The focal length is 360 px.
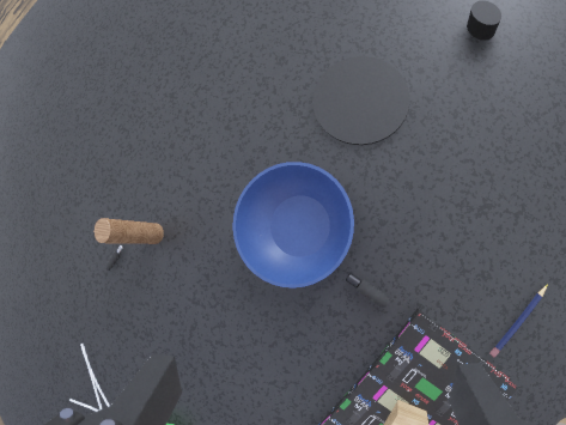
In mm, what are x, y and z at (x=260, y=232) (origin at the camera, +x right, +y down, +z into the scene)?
(-22, 20, 353)

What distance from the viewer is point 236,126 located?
1.261ft

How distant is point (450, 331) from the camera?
29.8 centimetres

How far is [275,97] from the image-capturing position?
0.37 metres

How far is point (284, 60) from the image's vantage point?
0.38 metres

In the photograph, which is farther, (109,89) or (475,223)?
(109,89)

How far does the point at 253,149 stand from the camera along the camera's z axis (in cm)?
37.5

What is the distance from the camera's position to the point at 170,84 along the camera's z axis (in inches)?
16.53

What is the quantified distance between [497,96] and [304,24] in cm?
22.5

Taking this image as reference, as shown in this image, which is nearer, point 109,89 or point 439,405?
point 439,405

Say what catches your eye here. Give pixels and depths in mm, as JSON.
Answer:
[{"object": "bowl", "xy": [293, 224], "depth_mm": 350}, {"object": "book", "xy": [375, 398], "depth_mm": 291}, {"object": "cap", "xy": [484, 20], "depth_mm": 283}, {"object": "cylinder", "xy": [127, 231], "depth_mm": 340}, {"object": "pencil", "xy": [518, 322], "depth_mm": 272}, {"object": "plug", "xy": [114, 257], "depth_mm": 412}]

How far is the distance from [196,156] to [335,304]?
0.728ft

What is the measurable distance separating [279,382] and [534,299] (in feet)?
0.89

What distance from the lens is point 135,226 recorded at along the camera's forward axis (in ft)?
1.16

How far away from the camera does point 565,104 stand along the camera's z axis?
279 mm

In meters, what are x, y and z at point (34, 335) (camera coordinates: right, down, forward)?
(-0.422, 0.193, 0.474)

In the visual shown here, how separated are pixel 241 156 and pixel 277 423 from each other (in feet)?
0.96
